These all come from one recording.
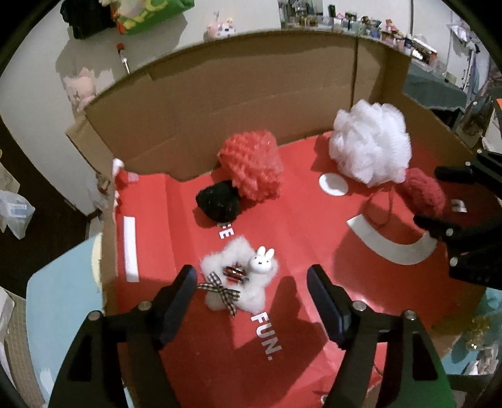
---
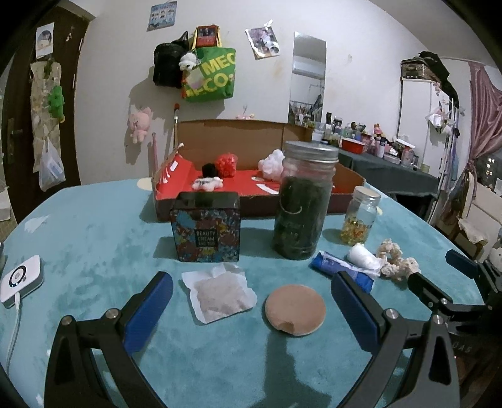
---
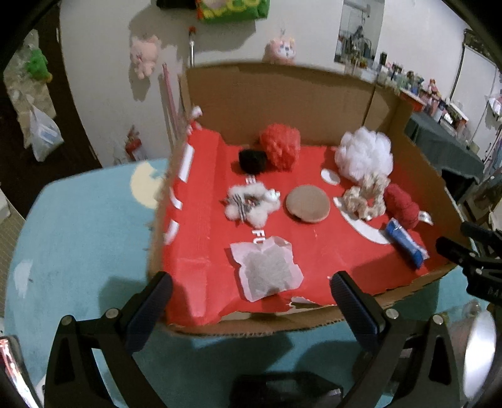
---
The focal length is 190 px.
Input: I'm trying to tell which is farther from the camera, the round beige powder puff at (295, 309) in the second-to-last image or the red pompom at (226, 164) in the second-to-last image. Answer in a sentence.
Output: The red pompom sits farther back.
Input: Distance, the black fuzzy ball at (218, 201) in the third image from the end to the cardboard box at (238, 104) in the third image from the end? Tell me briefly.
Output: About 9.6 centimetres, straight-line.
